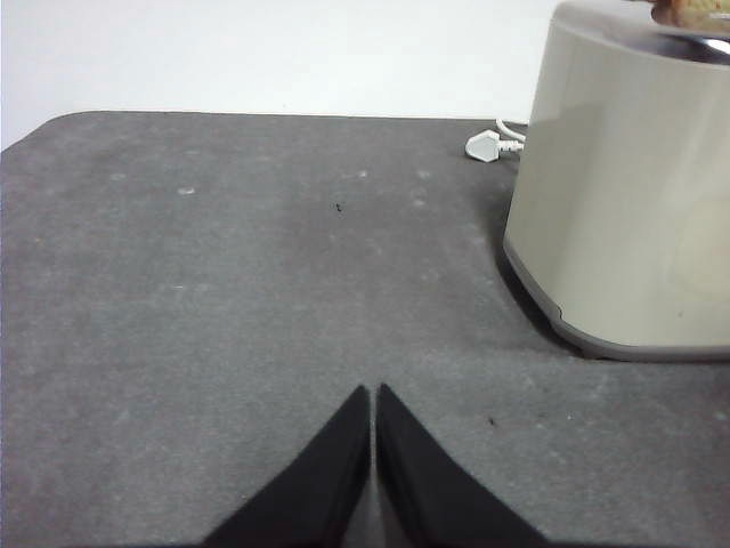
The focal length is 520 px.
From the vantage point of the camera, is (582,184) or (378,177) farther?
(378,177)

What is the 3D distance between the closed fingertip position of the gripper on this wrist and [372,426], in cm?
15.3

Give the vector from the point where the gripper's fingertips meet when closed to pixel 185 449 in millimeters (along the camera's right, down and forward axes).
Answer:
(-92, 55, 128)

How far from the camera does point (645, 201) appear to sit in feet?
0.83

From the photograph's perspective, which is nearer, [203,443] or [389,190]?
[203,443]

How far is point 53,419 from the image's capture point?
262 mm

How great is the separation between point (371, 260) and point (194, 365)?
0.522ft

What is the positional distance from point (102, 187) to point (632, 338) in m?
0.46

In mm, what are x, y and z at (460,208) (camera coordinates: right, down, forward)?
(82, -63, 490)

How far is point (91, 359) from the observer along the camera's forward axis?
0.979ft

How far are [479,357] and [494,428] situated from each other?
0.176ft

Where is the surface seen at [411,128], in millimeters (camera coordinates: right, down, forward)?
(50, -194, 689)

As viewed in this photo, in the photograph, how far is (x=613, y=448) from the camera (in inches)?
10.41

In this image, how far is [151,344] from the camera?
311 millimetres

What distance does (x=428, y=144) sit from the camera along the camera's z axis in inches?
25.20

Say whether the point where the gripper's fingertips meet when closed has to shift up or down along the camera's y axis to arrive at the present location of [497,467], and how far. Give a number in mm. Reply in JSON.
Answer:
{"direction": "down", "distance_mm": 64}

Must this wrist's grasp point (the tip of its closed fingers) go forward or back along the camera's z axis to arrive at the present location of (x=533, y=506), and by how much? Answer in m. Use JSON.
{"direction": "forward", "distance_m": 0.112}

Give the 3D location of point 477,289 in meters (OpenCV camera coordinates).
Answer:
(0.075, 0.011, 0.377)

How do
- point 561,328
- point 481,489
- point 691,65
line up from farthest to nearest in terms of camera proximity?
1. point 561,328
2. point 691,65
3. point 481,489

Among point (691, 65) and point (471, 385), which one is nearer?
point (691, 65)

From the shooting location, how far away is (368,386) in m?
0.29

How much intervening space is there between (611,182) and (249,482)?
227 millimetres

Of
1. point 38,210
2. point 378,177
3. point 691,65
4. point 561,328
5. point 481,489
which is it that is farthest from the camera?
point 378,177

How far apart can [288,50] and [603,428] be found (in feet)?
1.93

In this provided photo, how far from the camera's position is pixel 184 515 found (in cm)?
22.3

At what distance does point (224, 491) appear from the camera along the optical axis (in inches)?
9.20

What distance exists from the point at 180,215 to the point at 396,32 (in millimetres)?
395
